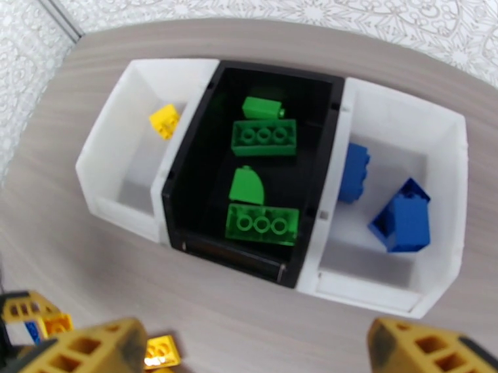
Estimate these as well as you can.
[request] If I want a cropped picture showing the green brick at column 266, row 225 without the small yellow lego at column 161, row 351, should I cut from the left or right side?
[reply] left
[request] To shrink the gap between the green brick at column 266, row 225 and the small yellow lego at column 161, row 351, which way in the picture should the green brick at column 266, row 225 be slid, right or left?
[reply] left
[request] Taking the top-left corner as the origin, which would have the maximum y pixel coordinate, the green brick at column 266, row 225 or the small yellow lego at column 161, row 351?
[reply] the small yellow lego
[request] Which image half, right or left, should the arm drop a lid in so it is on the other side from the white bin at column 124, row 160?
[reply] right
